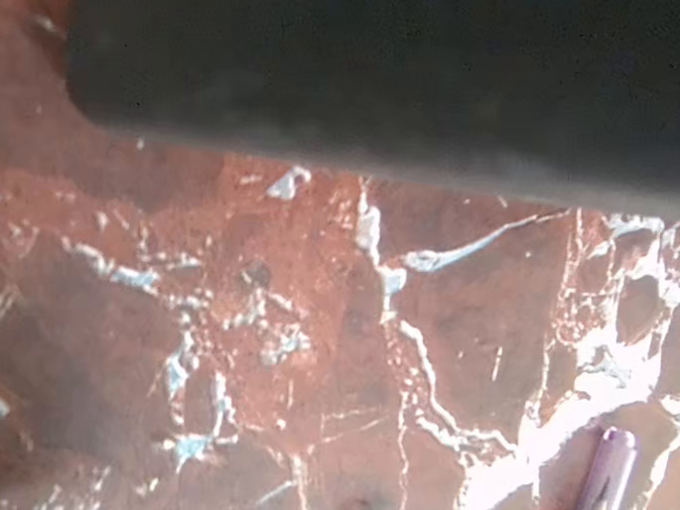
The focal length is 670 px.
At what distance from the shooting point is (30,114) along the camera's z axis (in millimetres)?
90

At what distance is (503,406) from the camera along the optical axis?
0.20 meters

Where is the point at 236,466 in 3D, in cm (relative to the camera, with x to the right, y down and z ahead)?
(-2.1, 3.9, 13.2)

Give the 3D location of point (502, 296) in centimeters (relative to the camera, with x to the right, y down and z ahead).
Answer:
(3.6, 1.0, 18.6)

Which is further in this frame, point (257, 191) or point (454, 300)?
point (454, 300)

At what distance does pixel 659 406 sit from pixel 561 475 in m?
0.05

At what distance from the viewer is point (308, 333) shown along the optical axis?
0.14m

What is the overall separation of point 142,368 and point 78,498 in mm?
24

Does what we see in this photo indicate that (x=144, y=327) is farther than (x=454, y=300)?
No

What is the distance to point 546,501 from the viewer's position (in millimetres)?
221

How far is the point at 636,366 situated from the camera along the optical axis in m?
0.24

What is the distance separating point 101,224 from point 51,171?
12 mm

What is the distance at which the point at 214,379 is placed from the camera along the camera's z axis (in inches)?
4.90

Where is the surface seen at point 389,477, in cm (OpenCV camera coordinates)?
(1.0, 4.9, 16.7)

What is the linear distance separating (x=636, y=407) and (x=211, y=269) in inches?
6.87

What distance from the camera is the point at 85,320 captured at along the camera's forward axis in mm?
102

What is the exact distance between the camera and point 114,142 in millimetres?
101

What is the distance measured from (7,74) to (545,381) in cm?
16.5

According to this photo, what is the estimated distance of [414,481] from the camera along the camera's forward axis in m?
0.17

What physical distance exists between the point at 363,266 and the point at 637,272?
4.46 inches
